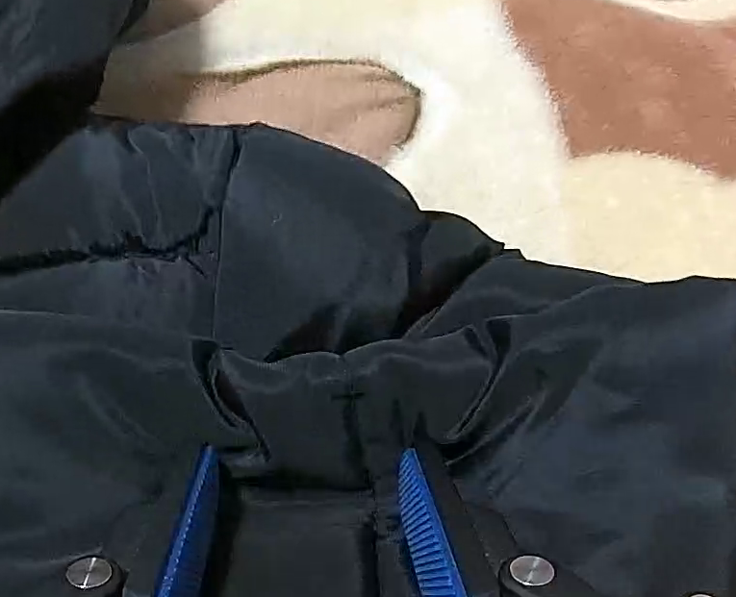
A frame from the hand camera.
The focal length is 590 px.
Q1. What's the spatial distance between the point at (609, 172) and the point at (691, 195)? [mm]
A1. My estimate is 28 millimetres.

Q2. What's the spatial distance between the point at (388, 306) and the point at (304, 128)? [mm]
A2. My estimate is 100 millimetres.

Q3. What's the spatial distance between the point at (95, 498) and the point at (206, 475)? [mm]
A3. My estimate is 28 millimetres.

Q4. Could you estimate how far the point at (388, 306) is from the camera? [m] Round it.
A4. It's about 0.12 metres away.

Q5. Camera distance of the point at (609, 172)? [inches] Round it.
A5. It's roughly 7 inches from the lens.

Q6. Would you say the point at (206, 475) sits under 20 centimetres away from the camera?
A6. yes

